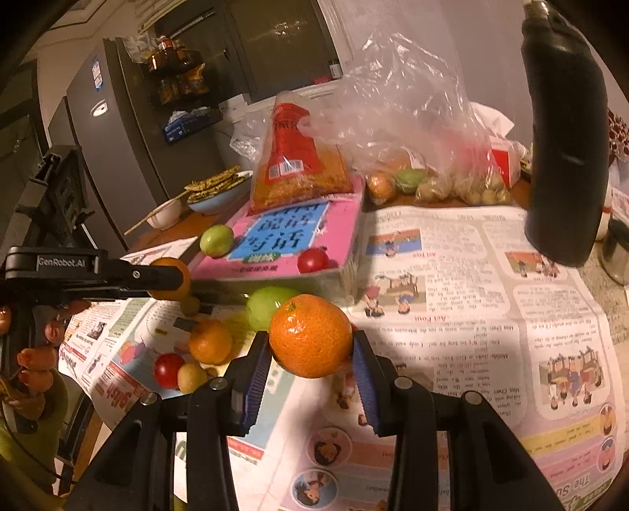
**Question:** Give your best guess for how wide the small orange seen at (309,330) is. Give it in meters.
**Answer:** Probably around 0.040 meters.

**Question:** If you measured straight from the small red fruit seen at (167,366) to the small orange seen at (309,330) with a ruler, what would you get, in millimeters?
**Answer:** About 143 millimeters.

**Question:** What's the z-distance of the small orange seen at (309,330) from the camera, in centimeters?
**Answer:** It's about 10.0 centimeters away.

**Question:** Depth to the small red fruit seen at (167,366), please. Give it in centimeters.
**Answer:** 16.2 centimeters.

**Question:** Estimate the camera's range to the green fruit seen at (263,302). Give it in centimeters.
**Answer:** 17.2 centimeters from the camera.

